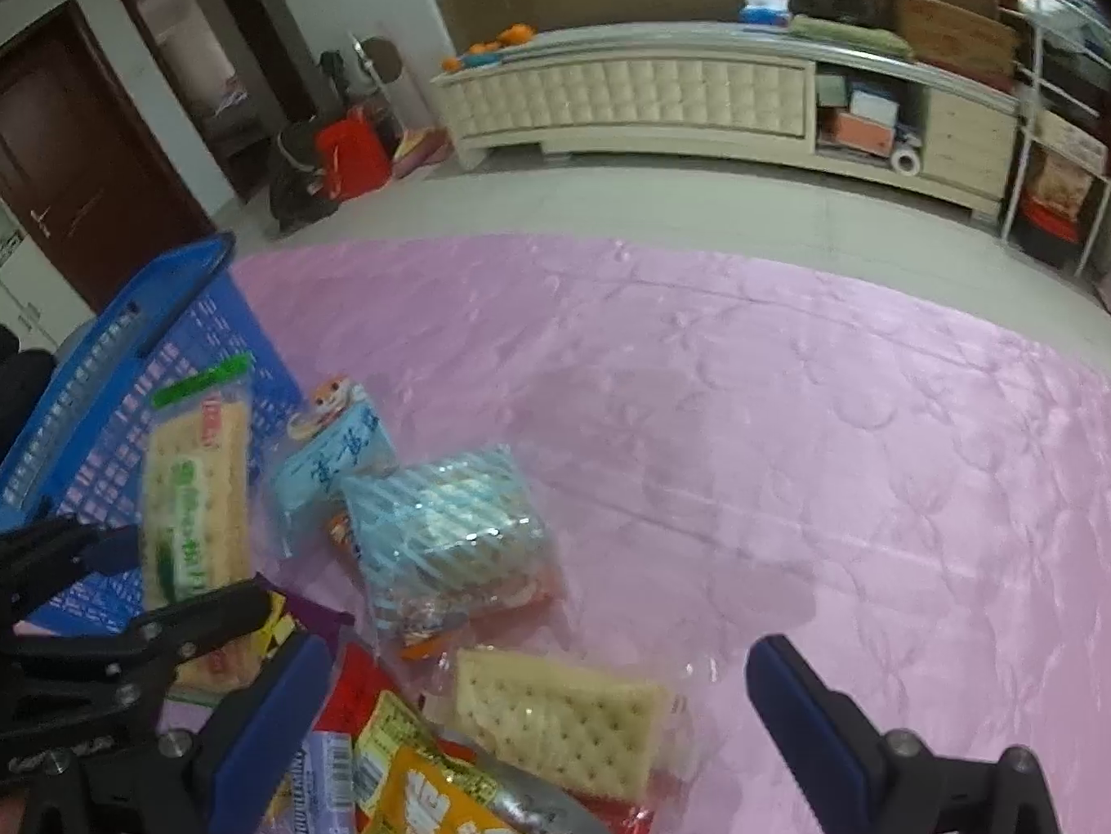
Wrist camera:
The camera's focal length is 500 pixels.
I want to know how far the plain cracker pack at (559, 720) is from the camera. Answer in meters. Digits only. 0.173
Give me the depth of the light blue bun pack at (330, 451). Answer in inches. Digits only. 9.1
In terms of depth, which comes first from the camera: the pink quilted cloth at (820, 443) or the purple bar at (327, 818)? purple bar
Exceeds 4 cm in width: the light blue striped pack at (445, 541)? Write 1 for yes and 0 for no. 1
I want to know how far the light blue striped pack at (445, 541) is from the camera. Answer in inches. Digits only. 7.6
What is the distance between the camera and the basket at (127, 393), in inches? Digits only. 7.1
